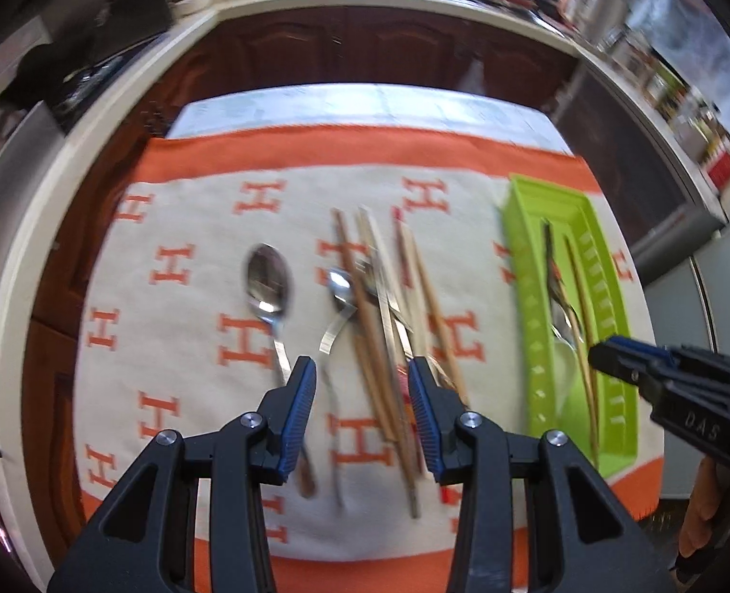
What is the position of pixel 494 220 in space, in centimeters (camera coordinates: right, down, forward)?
(13.5, -7.9, 28.0)

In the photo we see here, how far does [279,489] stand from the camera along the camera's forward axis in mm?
180

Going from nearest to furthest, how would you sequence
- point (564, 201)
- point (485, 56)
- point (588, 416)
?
point (588, 416) < point (564, 201) < point (485, 56)

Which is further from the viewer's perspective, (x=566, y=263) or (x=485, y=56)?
(x=485, y=56)

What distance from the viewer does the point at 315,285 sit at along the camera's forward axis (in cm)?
24.3

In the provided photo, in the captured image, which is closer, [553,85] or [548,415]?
[548,415]

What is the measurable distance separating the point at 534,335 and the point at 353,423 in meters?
0.162

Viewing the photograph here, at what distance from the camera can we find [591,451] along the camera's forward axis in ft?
0.625

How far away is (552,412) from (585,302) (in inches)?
5.54

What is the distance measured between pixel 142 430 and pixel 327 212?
0.879 ft

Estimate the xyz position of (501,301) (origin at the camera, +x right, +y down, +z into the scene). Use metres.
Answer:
(0.123, 0.005, 0.247)

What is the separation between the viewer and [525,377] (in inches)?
8.71

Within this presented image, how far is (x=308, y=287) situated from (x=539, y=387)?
8.16 inches

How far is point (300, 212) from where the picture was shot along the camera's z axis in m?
0.269

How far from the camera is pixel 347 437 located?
0.654 feet

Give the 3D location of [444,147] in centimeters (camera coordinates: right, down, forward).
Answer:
(9.7, -18.0, 31.7)

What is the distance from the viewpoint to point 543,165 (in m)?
0.328

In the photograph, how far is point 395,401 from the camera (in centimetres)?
20.7

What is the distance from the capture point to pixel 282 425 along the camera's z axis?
0.250ft

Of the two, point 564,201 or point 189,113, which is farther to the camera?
point 189,113

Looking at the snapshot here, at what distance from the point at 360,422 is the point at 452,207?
0.219 meters

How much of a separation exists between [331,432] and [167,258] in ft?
0.730

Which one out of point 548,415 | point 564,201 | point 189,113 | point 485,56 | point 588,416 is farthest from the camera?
point 485,56
